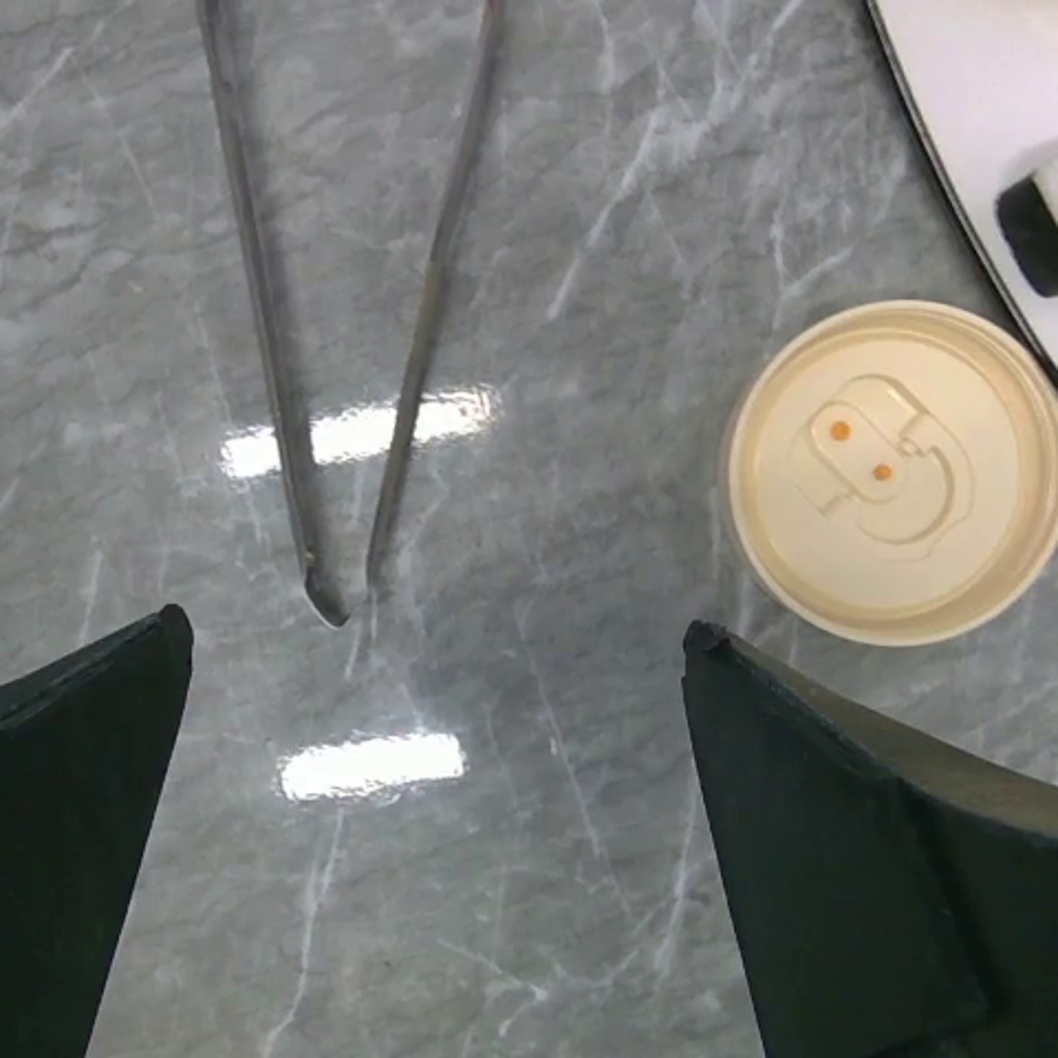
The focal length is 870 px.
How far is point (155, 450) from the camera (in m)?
0.314
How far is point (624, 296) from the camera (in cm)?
30.8
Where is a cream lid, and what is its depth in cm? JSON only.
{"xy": [900, 457], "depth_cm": 30.3}
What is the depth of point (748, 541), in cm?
29.4
